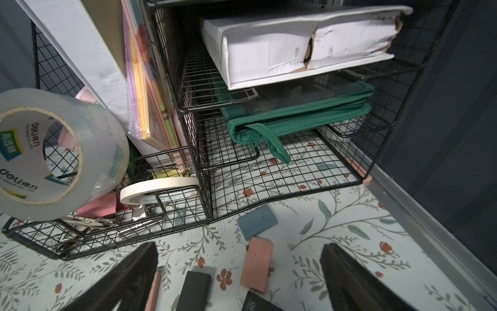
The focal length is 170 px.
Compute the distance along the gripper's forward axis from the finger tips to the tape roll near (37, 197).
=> 2.4 in
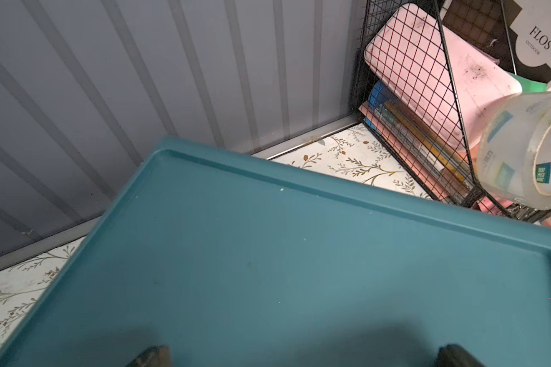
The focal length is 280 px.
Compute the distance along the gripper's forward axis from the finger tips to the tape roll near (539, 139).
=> 7.4 in
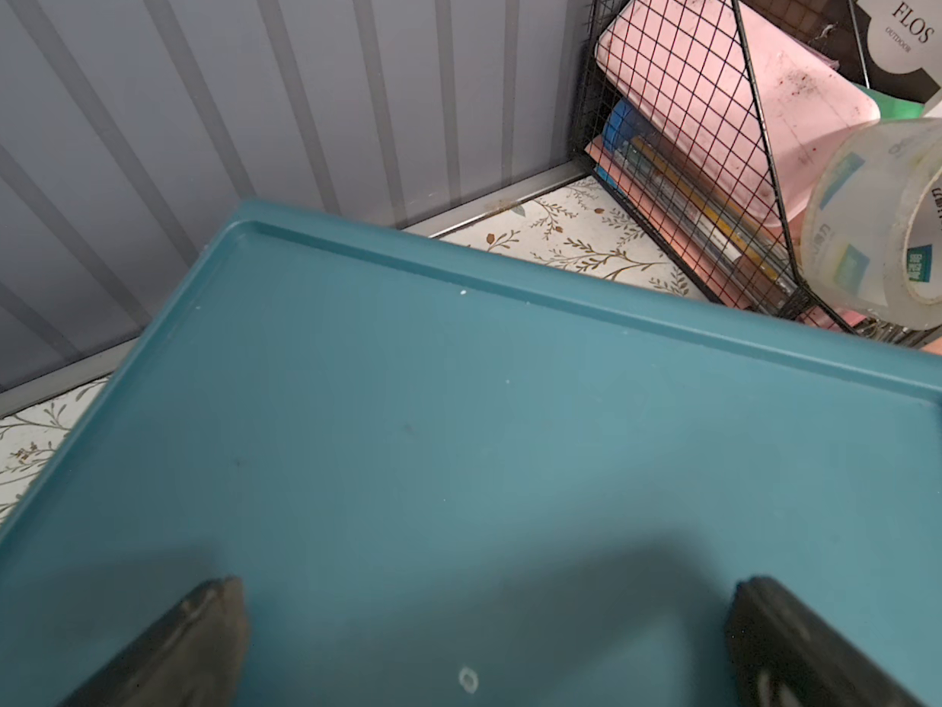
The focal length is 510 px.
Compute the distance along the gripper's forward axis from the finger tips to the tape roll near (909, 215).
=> 7.5 in
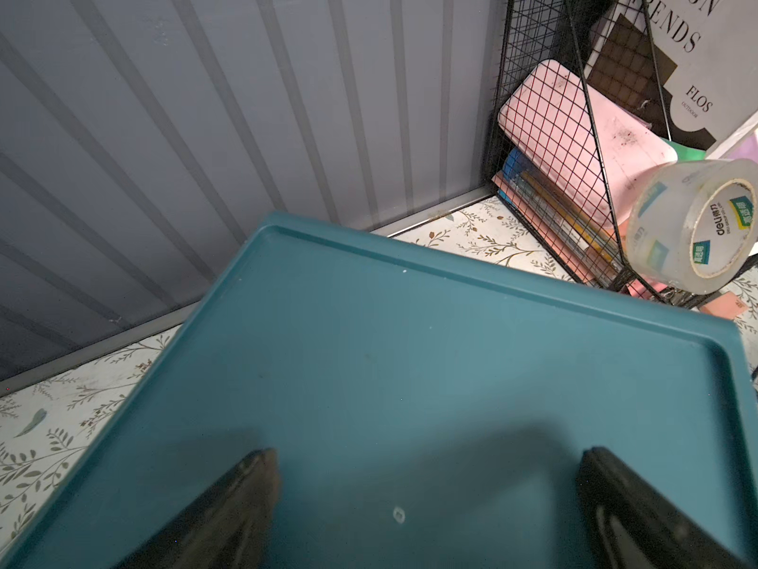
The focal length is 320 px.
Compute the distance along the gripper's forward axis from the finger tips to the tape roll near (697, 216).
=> 7.4 in
